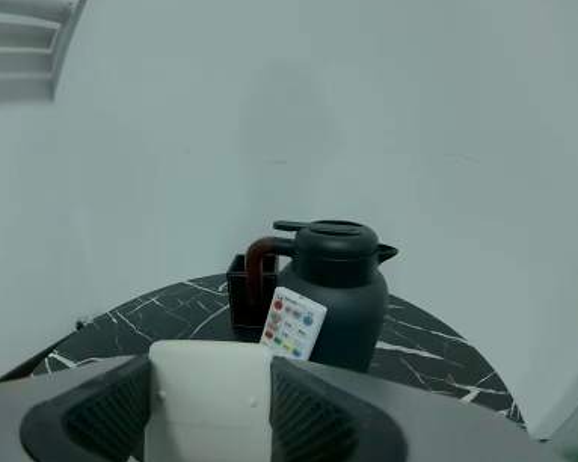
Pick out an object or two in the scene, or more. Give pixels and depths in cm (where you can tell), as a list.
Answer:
- dark thermos jug (335, 287): 23.5 cm
- small black open box (242, 275)

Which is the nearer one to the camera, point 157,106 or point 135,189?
point 157,106

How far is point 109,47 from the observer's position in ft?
1.960

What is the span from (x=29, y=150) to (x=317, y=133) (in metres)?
1.460

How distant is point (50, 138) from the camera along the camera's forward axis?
799 mm

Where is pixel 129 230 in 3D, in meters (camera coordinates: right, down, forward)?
(-0.690, -0.013, 0.830)

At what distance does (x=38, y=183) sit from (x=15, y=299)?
2.248 feet

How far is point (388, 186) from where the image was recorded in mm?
541

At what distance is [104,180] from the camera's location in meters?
0.792

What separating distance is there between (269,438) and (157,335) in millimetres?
382

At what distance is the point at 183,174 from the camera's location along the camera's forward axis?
0.676 metres

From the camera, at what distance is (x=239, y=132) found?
59.5 cm

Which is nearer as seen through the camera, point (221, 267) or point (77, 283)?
point (221, 267)

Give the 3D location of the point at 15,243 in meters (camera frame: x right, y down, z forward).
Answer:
(-1.395, 0.038, 0.636)

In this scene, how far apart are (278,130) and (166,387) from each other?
591 mm

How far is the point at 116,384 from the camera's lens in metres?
0.049

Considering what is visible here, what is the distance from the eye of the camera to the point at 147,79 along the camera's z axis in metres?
0.607

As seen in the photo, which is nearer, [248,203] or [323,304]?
[323,304]
